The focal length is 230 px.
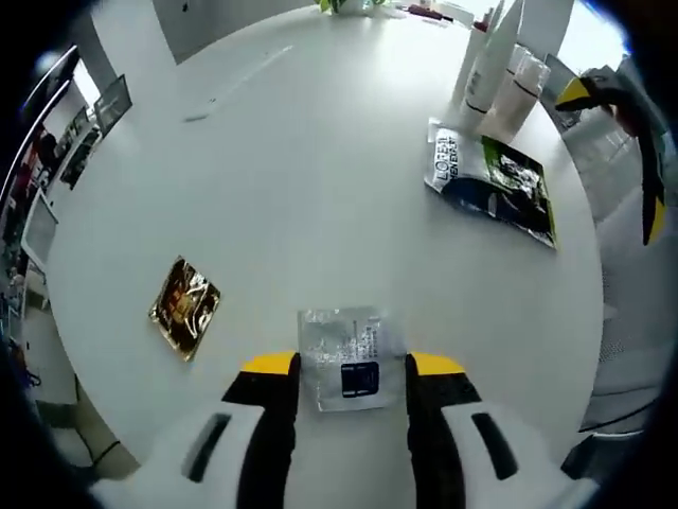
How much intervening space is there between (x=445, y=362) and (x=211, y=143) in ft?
0.949

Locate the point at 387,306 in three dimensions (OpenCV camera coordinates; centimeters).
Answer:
(2.8, 3.3, 13.7)

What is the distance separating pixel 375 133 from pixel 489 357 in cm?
21.5

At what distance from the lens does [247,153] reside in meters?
0.189

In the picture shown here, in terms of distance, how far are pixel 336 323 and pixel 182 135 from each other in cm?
31.3

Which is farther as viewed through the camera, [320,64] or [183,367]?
[320,64]

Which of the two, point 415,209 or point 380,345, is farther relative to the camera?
point 415,209

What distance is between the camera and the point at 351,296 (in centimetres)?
14.0

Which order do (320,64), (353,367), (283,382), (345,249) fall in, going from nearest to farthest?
(283,382), (353,367), (345,249), (320,64)

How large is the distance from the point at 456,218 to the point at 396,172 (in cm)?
6.2

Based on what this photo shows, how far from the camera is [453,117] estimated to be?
20.5 cm

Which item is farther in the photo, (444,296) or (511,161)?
(511,161)

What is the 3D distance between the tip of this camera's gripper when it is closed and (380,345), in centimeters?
2.5

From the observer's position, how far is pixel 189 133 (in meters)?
0.217

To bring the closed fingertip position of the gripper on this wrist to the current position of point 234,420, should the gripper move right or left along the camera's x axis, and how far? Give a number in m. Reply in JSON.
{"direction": "left", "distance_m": 0.032}

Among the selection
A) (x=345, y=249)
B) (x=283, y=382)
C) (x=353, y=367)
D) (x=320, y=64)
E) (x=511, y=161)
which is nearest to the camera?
(x=283, y=382)

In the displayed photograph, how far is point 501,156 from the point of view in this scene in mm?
180

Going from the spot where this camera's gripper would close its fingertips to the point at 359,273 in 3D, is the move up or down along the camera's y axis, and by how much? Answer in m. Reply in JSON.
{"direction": "up", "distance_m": 0.038}

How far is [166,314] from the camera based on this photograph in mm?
136

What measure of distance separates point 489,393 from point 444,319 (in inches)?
2.85

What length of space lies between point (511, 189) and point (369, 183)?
0.141 meters

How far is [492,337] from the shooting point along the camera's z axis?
0.412ft

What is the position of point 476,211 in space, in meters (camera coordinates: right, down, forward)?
(0.109, -0.035, 0.158)

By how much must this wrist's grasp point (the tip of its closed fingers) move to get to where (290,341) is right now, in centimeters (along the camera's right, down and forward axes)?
(-3.0, 0.5, 0.7)

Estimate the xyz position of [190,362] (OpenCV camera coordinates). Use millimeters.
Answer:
(-115, 81, 125)

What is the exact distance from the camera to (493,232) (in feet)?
0.501

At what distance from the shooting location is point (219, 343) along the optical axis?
130 mm
